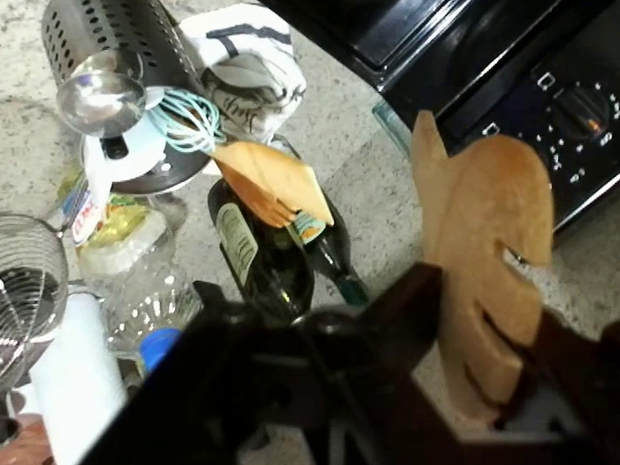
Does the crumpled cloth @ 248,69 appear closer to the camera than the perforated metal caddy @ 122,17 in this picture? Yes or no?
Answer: No
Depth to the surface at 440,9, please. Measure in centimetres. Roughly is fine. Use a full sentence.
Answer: Relative to the camera, the surface at 440,9 sits at a depth of 74 centimetres.
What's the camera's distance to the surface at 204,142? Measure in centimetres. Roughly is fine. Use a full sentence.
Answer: Along the camera's viewing axis, the surface at 204,142 is 49 centimetres out.
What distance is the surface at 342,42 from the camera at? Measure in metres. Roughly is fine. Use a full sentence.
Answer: Seen from the camera, the surface at 342,42 lies at a depth of 0.72 metres.
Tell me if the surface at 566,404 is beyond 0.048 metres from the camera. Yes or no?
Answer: Yes
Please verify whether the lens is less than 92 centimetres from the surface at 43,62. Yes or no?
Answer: Yes
